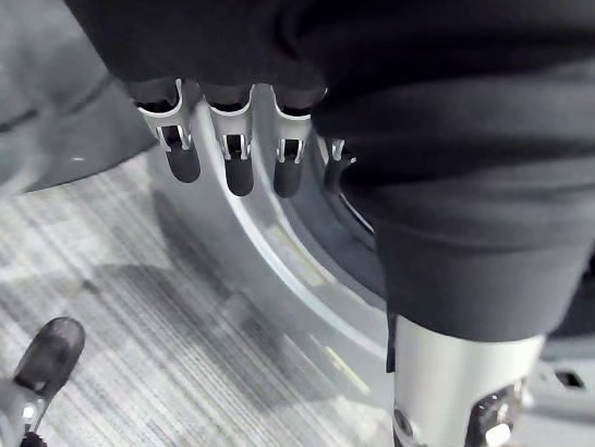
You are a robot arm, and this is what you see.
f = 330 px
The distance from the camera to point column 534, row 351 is 91 mm.
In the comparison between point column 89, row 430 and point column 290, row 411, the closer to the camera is point column 89, row 430.
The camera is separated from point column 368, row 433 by 642 mm.
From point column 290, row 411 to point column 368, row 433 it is 178 mm.
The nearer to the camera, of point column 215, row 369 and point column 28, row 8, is point column 28, row 8.
